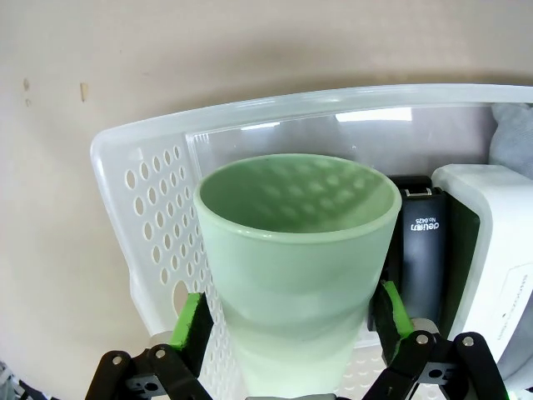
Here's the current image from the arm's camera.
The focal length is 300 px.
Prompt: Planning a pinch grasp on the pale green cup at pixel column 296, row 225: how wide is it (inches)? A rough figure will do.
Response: ~3 in

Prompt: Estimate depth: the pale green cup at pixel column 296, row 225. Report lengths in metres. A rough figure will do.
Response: ~0.14 m

